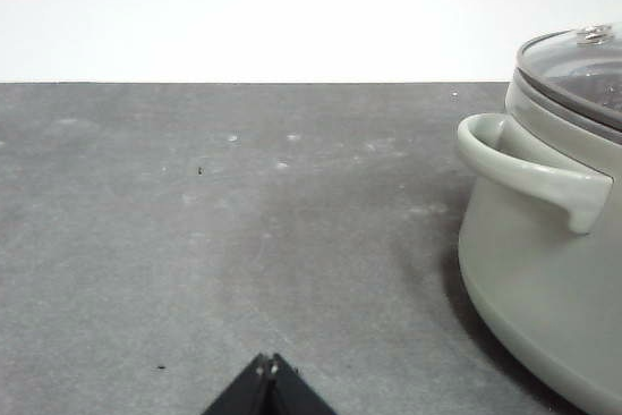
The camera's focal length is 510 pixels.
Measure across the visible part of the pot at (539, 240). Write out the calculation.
True size ≈ 17.6 cm
Edge pixels: (539, 37), (539, 377)
Size in the image = 377 − 37 = 340 px
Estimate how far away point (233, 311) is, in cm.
31.4
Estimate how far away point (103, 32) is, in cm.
67.0
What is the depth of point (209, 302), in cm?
32.0
